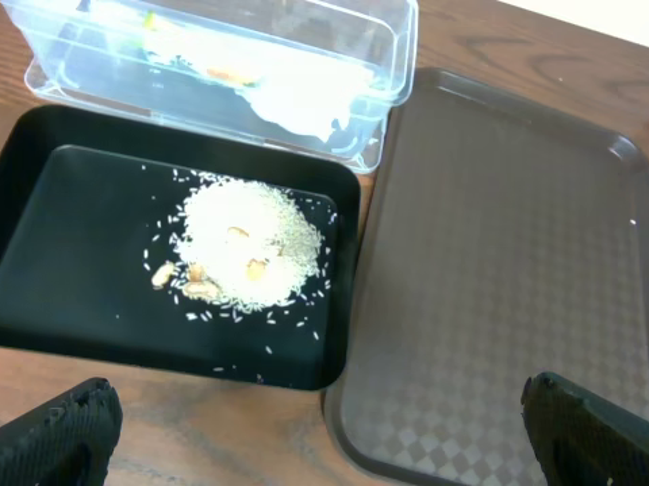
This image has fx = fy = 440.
<question>The spot at pixel (x=452, y=147) or the spot at pixel (x=195, y=285): which one is nearer the camera?</question>
<answer>The spot at pixel (x=195, y=285)</answer>
<question>The spot at pixel (x=637, y=23) or the spot at pixel (x=275, y=274): which one is nearer the camera?</question>
<answer>The spot at pixel (x=275, y=274)</answer>
<question>The spot at pixel (x=187, y=266) or the spot at pixel (x=633, y=347): which one is nearer the camera?</question>
<answer>The spot at pixel (x=187, y=266)</answer>
<question>How far back from the lens is the spot at pixel (x=304, y=69)? Roughly is fine.</question>
<answer>0.32 m</answer>
<question>Between the spot at pixel (x=195, y=285) and the spot at pixel (x=275, y=274), how far is it? Roughly is fine.</question>
<answer>0.06 m</answer>
